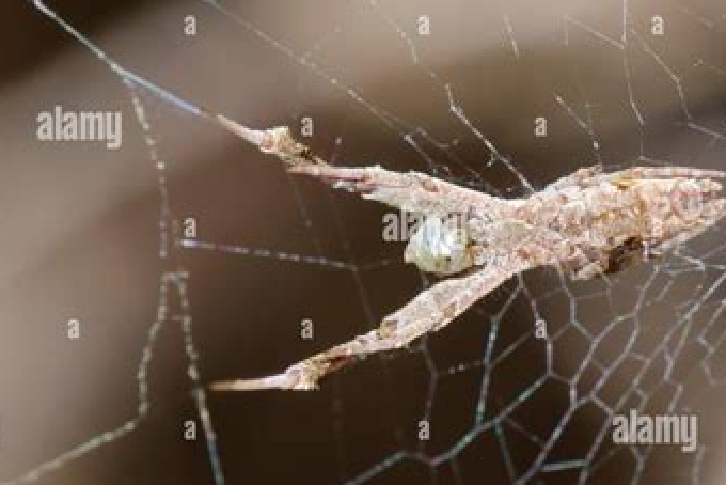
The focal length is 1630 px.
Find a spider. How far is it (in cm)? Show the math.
Pixel: (498, 238)
Opposite edges: (212, 387), (724, 199)
Size in pixels = √((724 − 212)² + (387 − 199)²) = 545 px
True size ≈ 1.3 cm
Depth = focal length × true size ÷ size in pixels = 1630 × 1.3 ÷ 545 = 3.9 cm
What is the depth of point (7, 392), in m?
0.039
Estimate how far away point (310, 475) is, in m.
0.041
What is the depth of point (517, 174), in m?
0.038
